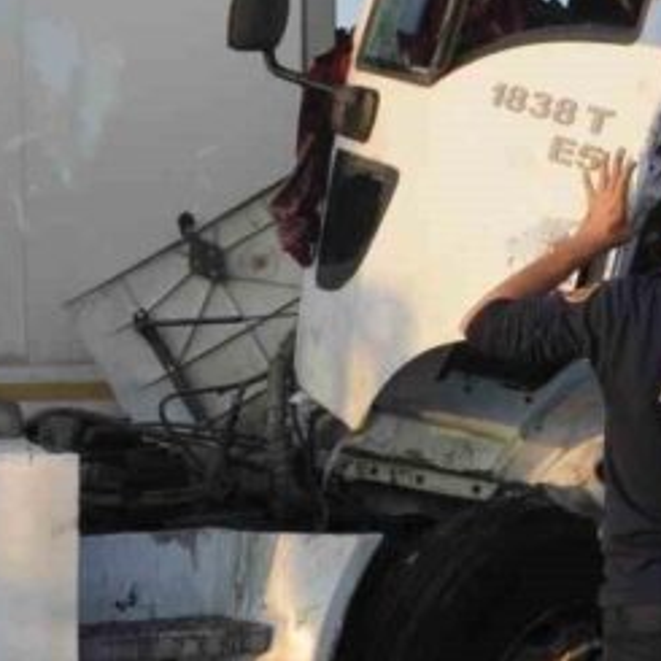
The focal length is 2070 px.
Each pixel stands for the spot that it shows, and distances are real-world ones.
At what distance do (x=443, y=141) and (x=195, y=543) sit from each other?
1048 mm

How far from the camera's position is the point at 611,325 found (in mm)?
3650

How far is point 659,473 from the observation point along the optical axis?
3572 mm

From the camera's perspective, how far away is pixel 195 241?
5.89 metres

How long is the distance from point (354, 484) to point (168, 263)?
1.14 meters

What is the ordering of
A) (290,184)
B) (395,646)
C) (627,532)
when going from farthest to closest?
(290,184) > (395,646) > (627,532)

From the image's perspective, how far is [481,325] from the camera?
12.7 ft

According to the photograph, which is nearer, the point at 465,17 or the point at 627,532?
the point at 627,532

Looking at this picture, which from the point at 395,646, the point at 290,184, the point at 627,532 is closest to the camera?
the point at 627,532

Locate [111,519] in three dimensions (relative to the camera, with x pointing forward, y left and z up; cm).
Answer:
(485, 50, -44)

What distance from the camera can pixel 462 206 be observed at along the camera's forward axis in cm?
458

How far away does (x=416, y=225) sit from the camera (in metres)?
4.66

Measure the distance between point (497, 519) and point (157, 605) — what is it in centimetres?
75

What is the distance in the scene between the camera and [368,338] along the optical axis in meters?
4.73

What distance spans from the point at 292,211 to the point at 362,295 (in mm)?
505

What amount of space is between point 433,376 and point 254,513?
0.55 metres

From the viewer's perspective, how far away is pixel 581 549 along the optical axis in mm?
4514

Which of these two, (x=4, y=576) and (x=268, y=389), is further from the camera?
(x=268, y=389)

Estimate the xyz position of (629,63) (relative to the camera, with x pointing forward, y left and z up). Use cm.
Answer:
(440, -64, 57)

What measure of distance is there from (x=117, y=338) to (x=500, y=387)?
56.6 inches

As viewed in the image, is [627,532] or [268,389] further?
[268,389]

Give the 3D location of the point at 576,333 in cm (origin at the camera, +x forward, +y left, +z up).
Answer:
(370, -44, 0)

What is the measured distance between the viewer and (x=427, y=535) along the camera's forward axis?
4.53 metres
